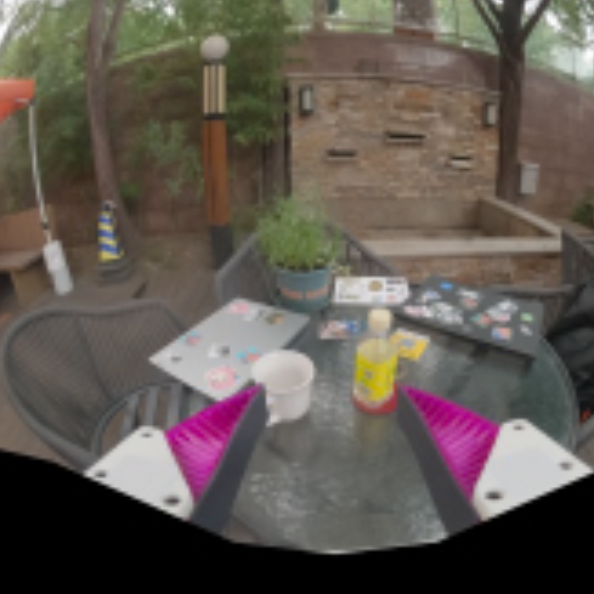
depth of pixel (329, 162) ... 324.8 cm
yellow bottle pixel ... (377, 358)
